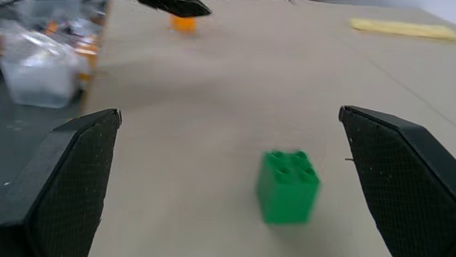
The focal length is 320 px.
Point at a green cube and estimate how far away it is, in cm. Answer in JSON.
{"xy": [288, 183], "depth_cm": 19.9}
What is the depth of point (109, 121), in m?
0.09
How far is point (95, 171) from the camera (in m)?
0.08
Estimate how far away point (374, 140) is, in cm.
8.4
